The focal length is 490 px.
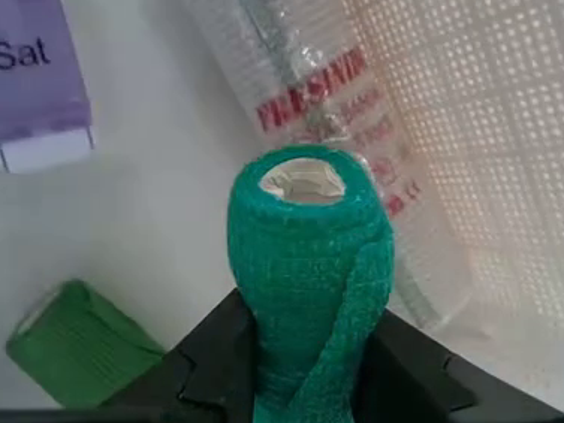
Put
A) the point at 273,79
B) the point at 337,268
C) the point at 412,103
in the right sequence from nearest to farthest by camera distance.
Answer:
the point at 337,268 → the point at 273,79 → the point at 412,103

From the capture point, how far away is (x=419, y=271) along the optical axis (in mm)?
184

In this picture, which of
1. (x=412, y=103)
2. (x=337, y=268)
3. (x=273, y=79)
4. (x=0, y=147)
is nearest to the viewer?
(x=337, y=268)

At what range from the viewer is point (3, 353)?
15.2cm

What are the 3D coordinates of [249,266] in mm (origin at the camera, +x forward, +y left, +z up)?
(83, 6, -10)

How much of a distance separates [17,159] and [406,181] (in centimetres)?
13.1

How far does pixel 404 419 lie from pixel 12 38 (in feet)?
0.471

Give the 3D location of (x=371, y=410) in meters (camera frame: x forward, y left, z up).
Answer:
(0.085, -0.016, -0.035)

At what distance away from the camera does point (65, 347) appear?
14.6 centimetres

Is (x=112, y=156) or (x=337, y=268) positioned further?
(x=112, y=156)

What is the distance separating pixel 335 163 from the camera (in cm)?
9.1

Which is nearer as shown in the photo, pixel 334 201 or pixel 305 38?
pixel 334 201

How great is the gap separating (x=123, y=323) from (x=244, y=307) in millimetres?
79

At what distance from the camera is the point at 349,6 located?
0.604ft

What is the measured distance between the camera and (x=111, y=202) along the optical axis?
6.59 inches

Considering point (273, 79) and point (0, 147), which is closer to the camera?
point (0, 147)

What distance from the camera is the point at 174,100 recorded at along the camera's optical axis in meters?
0.177

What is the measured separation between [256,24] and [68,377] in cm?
12.8

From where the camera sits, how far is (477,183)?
0.189 metres

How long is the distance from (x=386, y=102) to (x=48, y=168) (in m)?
0.118

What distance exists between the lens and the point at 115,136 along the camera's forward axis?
6.60 inches

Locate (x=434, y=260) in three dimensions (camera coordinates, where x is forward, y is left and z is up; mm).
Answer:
(186, -58, -19)
